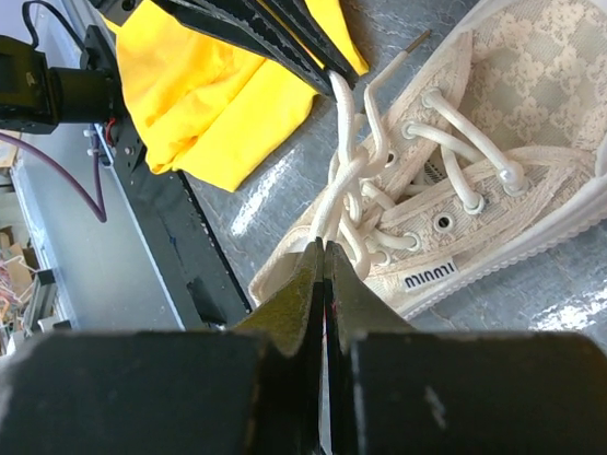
### Left of the end effector or right of it, where's the shoe at [541, 116]?
Right.

### How far should the end effector advance along its axis to be level with the shoe at [541, 116]? No need to be exact.
52mm.

